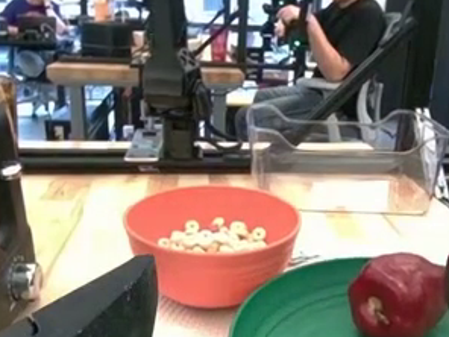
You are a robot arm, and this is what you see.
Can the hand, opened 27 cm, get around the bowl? Yes.
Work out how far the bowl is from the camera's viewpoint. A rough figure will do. 37 cm.
